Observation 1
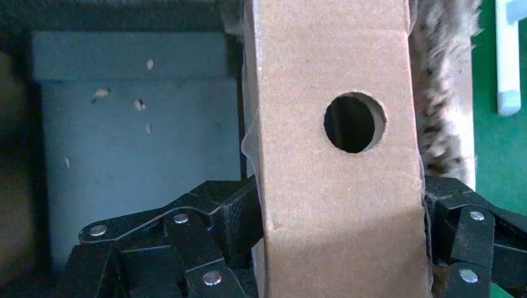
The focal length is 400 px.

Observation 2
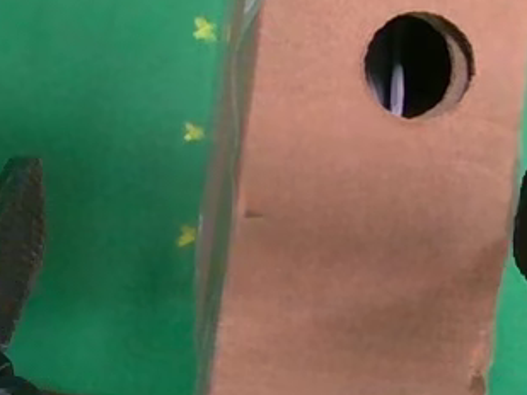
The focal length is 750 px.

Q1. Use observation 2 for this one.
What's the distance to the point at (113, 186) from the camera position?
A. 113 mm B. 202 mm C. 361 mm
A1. C

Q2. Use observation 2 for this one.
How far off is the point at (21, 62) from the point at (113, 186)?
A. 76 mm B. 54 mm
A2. A

